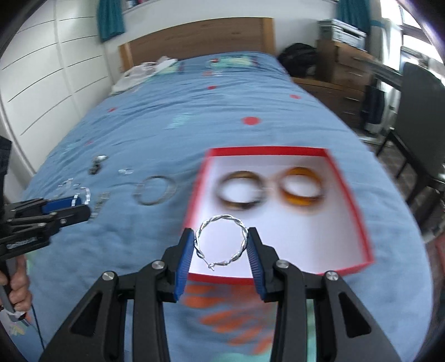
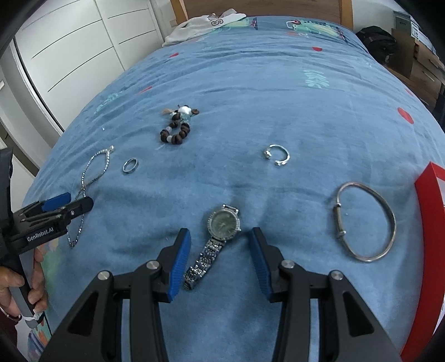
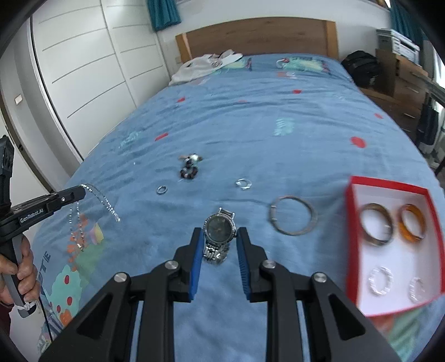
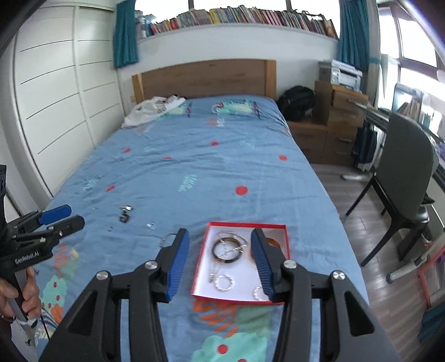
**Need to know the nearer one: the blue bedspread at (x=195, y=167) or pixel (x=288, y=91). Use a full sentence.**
Weighing the blue bedspread at (x=195, y=167) against pixel (x=288, y=91) for camera distance, the nearer is the blue bedspread at (x=195, y=167).

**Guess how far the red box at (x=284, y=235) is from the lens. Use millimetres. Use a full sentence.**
By my estimate, the red box at (x=284, y=235) is 407 millimeters from the camera.

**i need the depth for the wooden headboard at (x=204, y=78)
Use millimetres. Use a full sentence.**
The camera sees the wooden headboard at (x=204, y=78) at a depth of 1483 millimeters.

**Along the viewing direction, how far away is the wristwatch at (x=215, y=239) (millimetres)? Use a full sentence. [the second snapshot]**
The wristwatch at (x=215, y=239) has a depth from the camera of 116 millimeters.

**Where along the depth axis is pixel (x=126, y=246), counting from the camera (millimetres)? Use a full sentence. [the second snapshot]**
Pixel (x=126, y=246) has a depth from the camera of 128 millimeters.

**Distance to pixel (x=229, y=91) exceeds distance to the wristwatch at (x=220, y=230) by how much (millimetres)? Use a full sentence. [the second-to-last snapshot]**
Pixel (x=229, y=91) sits deeper in the scene than the wristwatch at (x=220, y=230), by 562 millimeters.

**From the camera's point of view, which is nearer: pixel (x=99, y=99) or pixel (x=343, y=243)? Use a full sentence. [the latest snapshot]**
Of pixel (x=99, y=99) and pixel (x=343, y=243), the lower depth value goes to pixel (x=343, y=243).

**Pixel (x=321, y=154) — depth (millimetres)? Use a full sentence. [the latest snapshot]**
Pixel (x=321, y=154) appears at a camera distance of 1510 millimeters.

